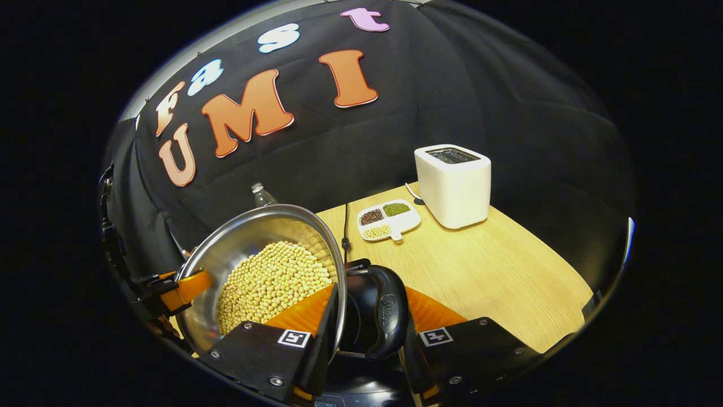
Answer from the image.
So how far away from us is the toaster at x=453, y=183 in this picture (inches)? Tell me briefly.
The camera is 11.9 inches from the toaster at x=453, y=183.
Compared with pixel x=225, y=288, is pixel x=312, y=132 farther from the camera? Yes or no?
Yes.
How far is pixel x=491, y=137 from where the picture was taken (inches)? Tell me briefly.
22.7 inches.
